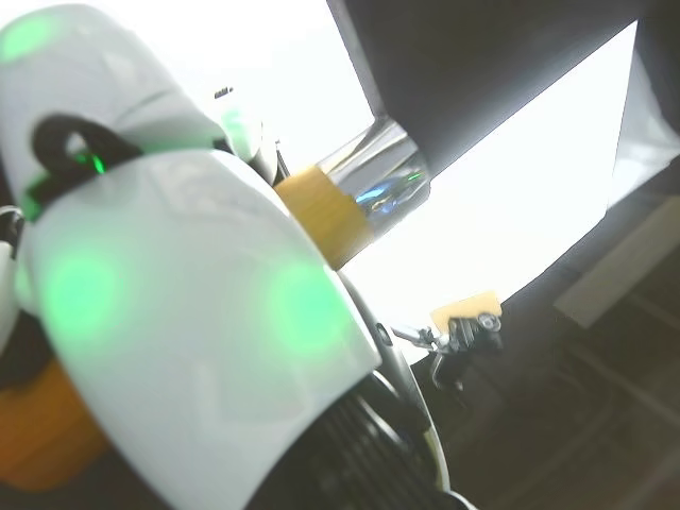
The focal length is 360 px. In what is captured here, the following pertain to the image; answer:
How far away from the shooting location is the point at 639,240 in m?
1.731

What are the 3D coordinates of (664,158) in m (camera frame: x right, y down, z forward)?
(0.498, -0.204, 0.547)

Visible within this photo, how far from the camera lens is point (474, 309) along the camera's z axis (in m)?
0.318

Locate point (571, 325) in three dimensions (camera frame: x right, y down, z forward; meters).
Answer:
(1.129, 0.205, 1.800)

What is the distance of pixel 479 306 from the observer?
0.316 metres

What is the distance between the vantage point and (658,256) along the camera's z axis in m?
1.709

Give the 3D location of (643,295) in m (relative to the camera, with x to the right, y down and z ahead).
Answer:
(1.449, 0.049, 1.712)

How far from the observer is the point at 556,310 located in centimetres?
182.2

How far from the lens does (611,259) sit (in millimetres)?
1755

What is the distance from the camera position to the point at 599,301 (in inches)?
69.41

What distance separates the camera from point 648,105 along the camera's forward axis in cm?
48.2

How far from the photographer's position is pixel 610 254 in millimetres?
1759
